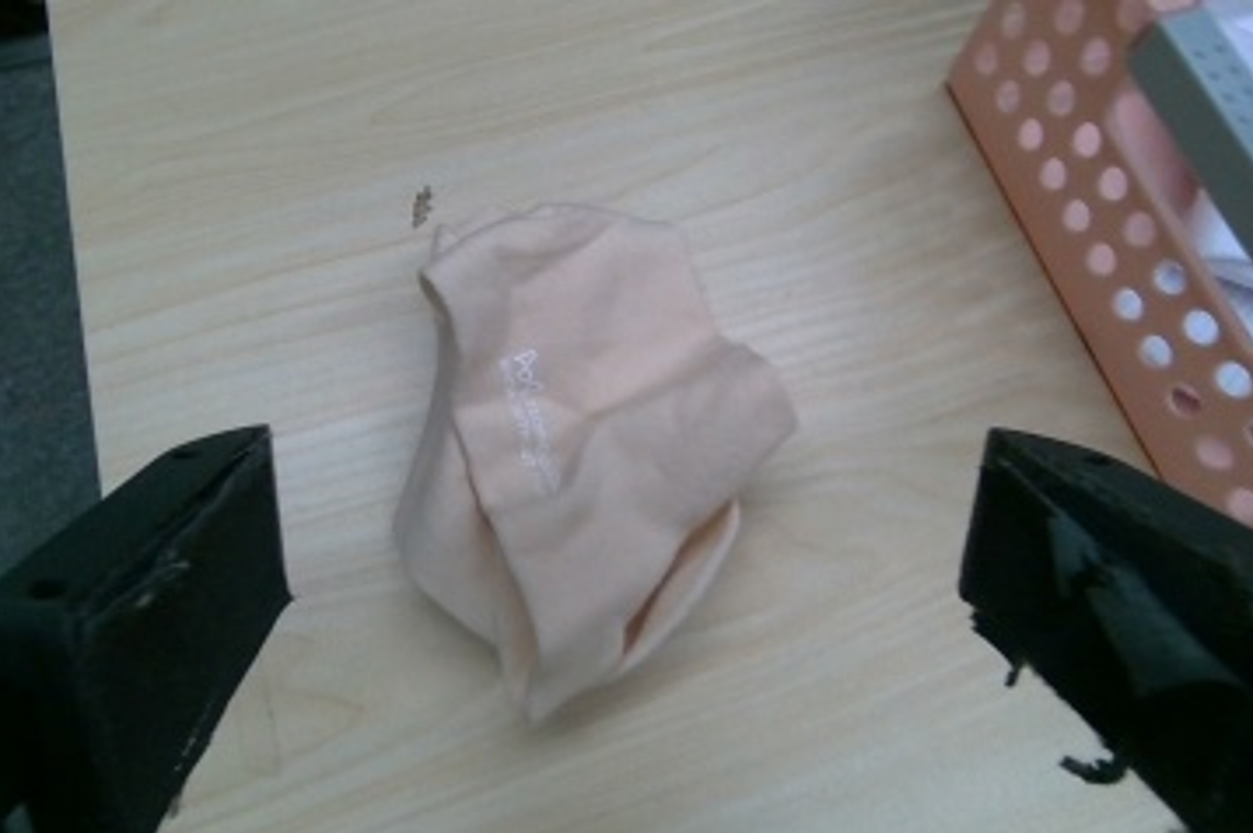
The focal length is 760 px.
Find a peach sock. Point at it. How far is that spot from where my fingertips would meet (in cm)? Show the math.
Where the fingertips would meet: at (617, 470), depth ≈ 11.4 cm
Peach sock: at (582, 435), depth ≈ 18.9 cm
Forward = object depth − fingertip depth = 18.9 − 11.4 = 7.5 cm
Right of the fingertips ≈ -0.2 cm
Down from the fingertips ≈ -0.4 cm
Straight-line distance = √(forward² + right² + down²) = √(7.5² + (-0.2)² + (-0.4)²) = 7.5 cm
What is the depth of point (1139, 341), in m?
0.21
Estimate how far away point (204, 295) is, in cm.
23.8
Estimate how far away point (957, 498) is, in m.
0.22
